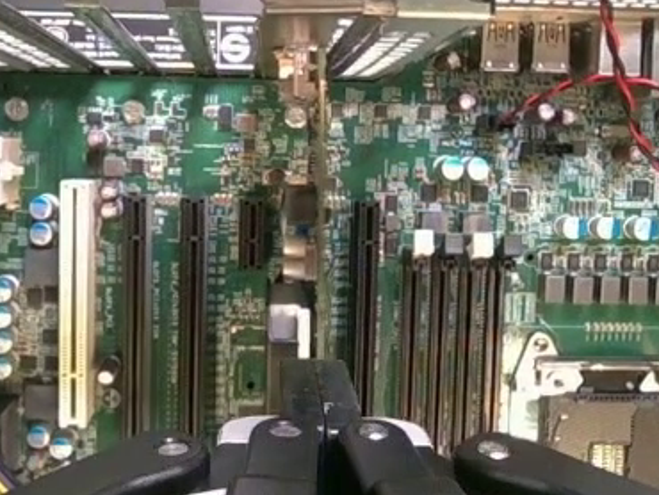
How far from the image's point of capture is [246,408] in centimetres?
26.0

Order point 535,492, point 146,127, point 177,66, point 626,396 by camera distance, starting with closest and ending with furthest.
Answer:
point 535,492, point 177,66, point 146,127, point 626,396

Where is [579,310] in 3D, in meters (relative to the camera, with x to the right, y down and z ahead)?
(0.092, 0.023, 0.271)

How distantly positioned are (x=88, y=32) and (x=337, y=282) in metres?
0.130

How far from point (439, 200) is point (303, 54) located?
0.323ft

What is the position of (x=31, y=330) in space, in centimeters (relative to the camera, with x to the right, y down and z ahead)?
(-10.8, 3.0, 24.6)

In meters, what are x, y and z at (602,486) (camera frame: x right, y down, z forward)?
(0.037, 0.032, 0.101)

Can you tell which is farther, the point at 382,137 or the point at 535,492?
the point at 382,137

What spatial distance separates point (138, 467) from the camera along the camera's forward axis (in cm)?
10.0

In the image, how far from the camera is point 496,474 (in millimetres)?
106

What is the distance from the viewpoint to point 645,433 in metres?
0.278

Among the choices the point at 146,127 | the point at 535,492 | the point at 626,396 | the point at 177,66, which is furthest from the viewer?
the point at 626,396

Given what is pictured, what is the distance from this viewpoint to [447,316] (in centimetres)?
26.2

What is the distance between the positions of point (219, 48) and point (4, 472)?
14.8 cm

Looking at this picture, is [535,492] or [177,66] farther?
[177,66]

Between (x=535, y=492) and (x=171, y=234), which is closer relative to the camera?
(x=535, y=492)

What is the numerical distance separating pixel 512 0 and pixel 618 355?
0.459ft

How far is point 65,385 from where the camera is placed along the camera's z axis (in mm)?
238

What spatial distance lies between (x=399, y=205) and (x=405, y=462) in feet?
0.524

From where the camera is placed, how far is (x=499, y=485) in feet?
0.346

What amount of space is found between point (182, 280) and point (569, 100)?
15.4cm

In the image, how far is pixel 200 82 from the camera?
0.246m

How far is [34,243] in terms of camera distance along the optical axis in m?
0.239
